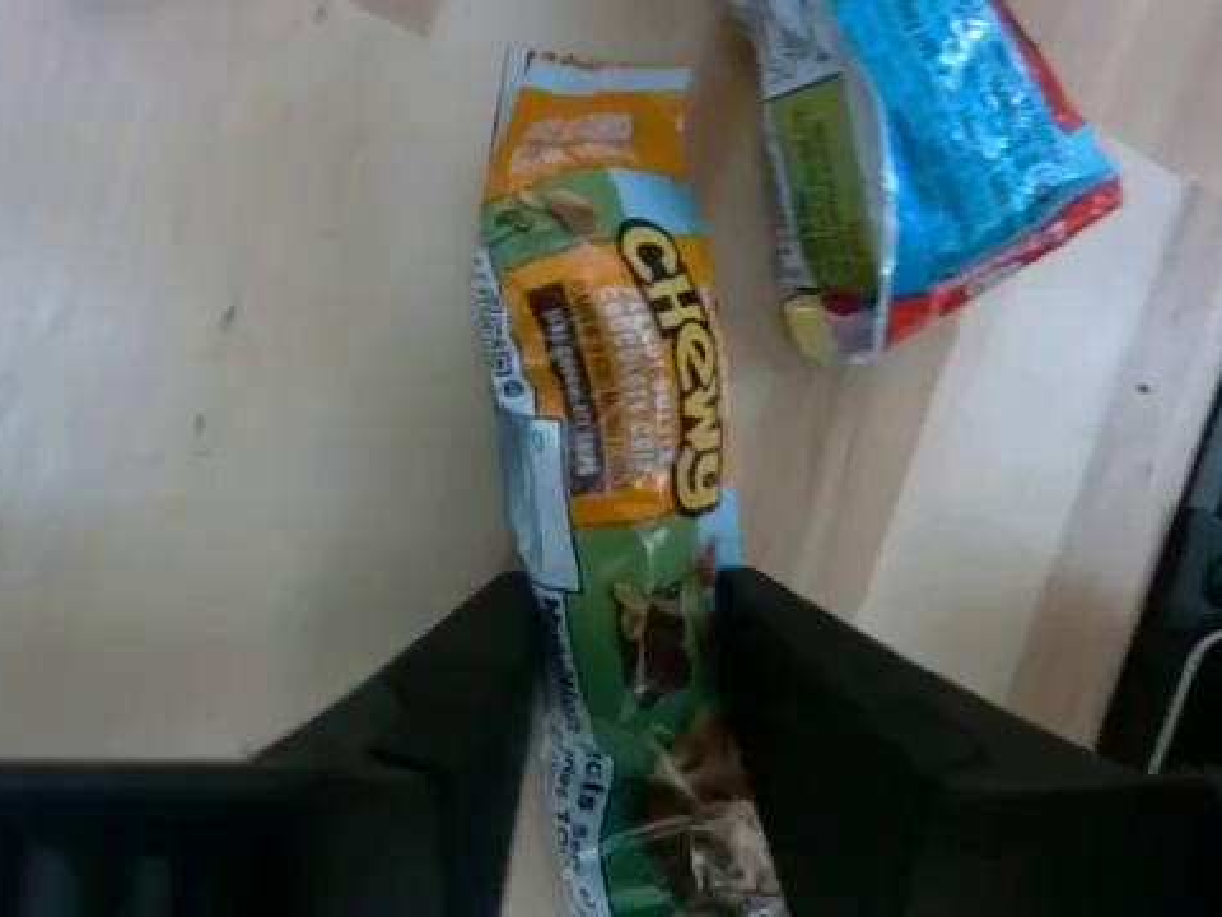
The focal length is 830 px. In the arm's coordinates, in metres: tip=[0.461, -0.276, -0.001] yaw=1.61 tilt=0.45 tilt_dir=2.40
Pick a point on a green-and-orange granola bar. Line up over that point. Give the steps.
Green-and-orange granola bar: pixel (614, 485)
Where the gripper would land: (635, 610)
Gap right in the picture ≈ -0.012 m
Gap up in the picture ≈ 0.018 m
Picture right, in the arm's axes = (cos(yaw), sin(yaw)) = (cos(1.61), sin(1.61)) = (-0.039, 0.999)
Picture up, in the arm's axes = (-sin(yaw), cos(yaw)) = (-0.999, -0.039)
Move = gap right * picture right + gap up * picture up = -0.012 * (-0.039, 0.999) + 0.018 * (-0.999, -0.039) = (-0.018, -0.013) m
Goal = tip + move = (0.461, -0.276) + (-0.018, -0.013) = (0.443, -0.289) m
Distance to move = sqrt((-0.018)^2 + (-0.013)^2) = 0.022 m
Lined up to begin with (within 0.02 m)? 0.022 >= 0.02, so no
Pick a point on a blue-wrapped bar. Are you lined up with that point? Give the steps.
Blue-wrapped bar: pixel (922, 141)
Where the gripper would land: (635, 610)
Gap right in the picture ≈ 0.021 m
Gap up in the picture ≈ 0.055 m
Picture right, in the arm's axes = (cos(yaw), sin(yaw)) = (cos(1.61), sin(1.61)) = (-0.039, 0.999)
Picture up, in the arm's axes = (-sin(yaw), cos(yaw)) = (-0.999, -0.039)
Move = gap right * picture right + gap up * picture up = 0.021 * (-0.039, 0.999) + 0.055 * (-0.999, -0.039) = (-0.056, 0.019) m
Goal = tip + move = (0.461, -0.276) + (-0.056, 0.019) = (0.405, -0.257) m
Distance to move = sqrt((-0.056)^2 + 0.019^2) = 0.059 m
Lined up (within 0.02 m)? 0.059 >= 0.02, so no
